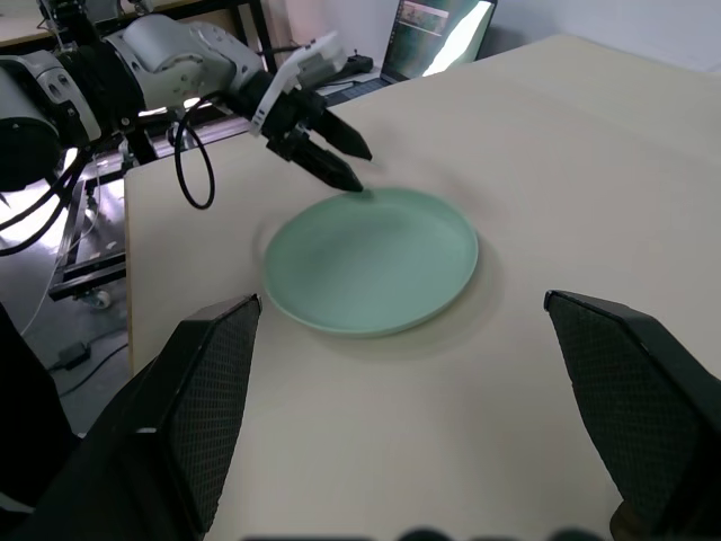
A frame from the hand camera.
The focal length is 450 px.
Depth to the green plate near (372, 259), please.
Roughly 400 mm

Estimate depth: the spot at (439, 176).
Roughly 486 mm

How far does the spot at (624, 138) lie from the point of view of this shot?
Roughly 489 mm

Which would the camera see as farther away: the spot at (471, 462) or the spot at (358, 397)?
The spot at (358, 397)

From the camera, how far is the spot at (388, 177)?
Roughly 500 mm

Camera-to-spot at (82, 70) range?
Roughly 317 mm

